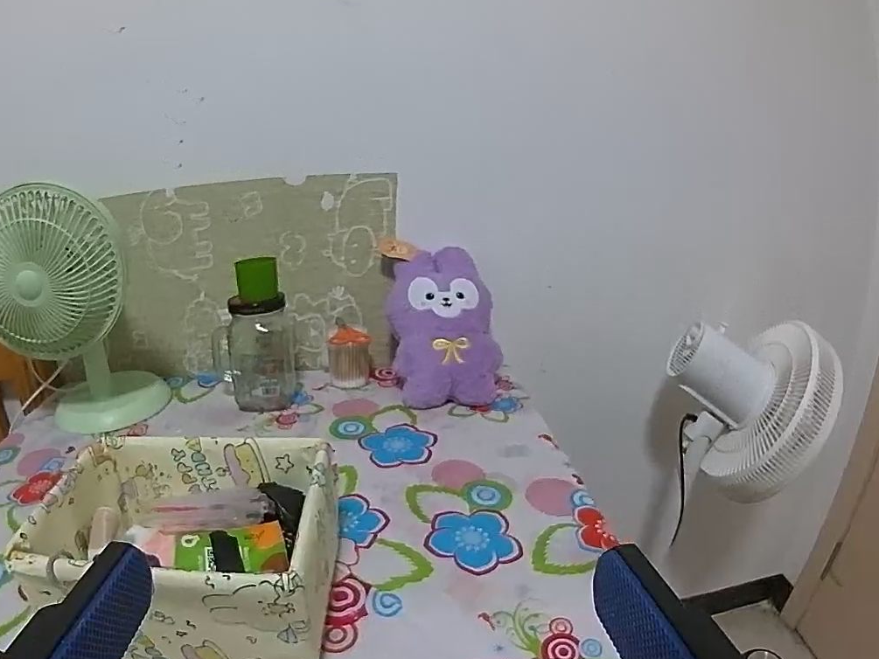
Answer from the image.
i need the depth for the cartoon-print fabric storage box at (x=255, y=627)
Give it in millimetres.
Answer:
About 278 millimetres
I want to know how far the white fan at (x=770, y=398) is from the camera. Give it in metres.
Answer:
About 0.609 metres
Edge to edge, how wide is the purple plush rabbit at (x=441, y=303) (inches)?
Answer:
About 4.8 inches
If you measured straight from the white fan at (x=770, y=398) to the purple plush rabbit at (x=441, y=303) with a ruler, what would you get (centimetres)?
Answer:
About 49.6 centimetres
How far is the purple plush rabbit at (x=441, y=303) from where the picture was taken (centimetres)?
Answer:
About 66.8 centimetres
